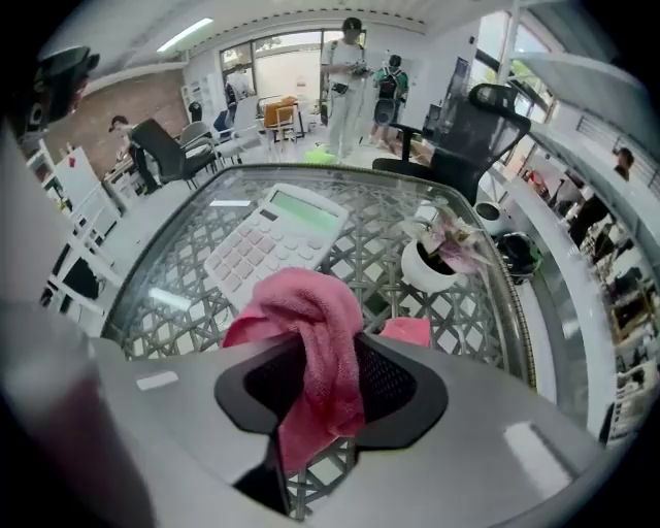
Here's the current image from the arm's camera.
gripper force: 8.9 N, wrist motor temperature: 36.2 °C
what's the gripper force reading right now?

8.9 N

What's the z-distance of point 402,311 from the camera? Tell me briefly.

Somewhere near 6.3 inches.

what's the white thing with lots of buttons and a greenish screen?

a calculator

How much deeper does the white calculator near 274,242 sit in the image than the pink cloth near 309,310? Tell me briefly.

The white calculator near 274,242 is 2.9 inches farther back.

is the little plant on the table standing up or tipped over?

standing up

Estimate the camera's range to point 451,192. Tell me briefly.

Roughly 11.9 inches from the viewpoint.

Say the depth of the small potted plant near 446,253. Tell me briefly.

Depth: 4.2 inches.

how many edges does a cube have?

12

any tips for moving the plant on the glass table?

grip it gently by the pot and keep it level so the leaves don't get crushed and nothing spills.

